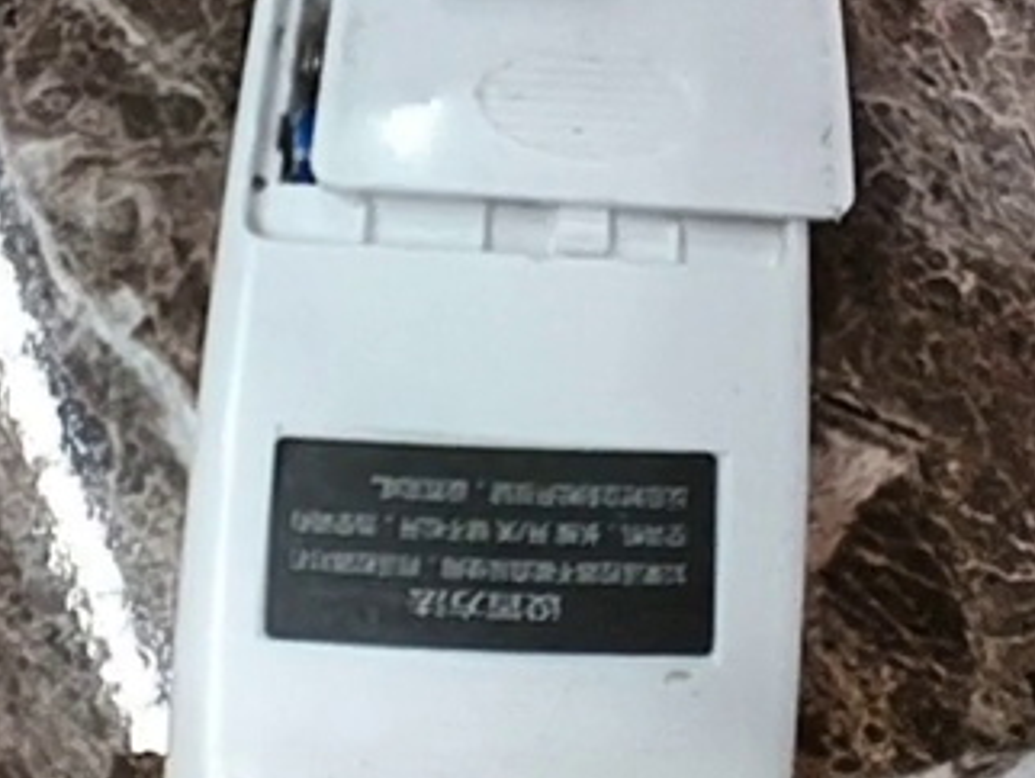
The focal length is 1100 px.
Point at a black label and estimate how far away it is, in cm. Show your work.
Position in the image: (400, 544)
Edges: (272, 541), (716, 556)
Span in the image = √((716 - 272)² + (556 - 541)²) = 444 px
Physical span ≈ 3.7 cm
Depth = focal length × physical span / span in the image = 1100 × 3.7 / 444 = 9.2 cm
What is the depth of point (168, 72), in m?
0.12
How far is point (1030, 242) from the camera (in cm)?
11.2
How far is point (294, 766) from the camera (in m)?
0.08
